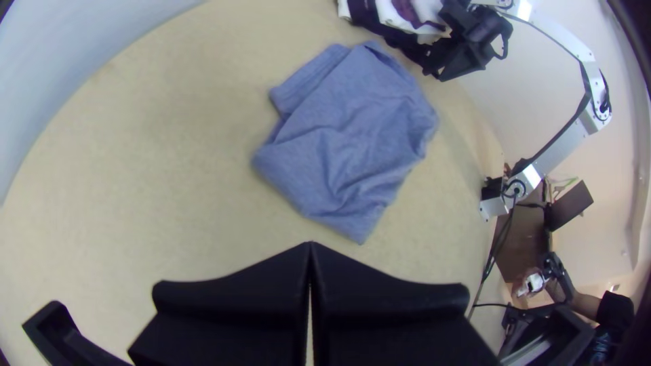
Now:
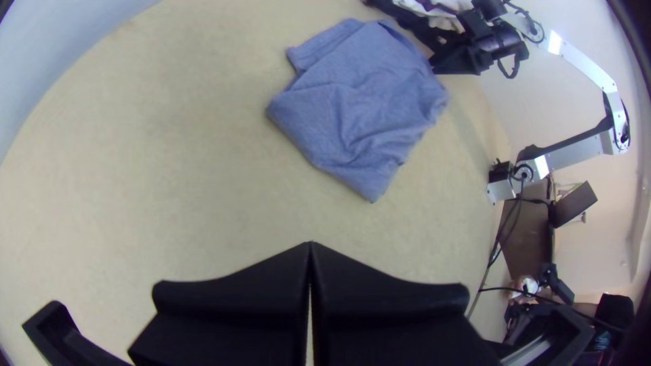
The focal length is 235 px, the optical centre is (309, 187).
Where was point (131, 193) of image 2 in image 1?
[130, 250]
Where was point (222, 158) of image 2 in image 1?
[212, 214]
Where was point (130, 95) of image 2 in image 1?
[117, 150]
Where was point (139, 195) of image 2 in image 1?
[138, 252]
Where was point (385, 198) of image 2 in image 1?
[374, 236]
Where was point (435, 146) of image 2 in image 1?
[426, 173]
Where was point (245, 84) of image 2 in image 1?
[229, 133]
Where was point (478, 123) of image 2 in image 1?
[470, 140]
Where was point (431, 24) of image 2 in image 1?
[420, 41]
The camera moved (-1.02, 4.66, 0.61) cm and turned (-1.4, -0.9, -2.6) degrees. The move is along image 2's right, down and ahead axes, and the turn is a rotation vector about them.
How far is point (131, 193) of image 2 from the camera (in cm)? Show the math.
Match in image 1: (130, 250)
Lens distortion: too large to triangulate
Depth: about 18.1 cm
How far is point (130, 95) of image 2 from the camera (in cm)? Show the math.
Match in image 1: (117, 150)
Lens distortion: too large to triangulate
Depth: about 19.0 cm
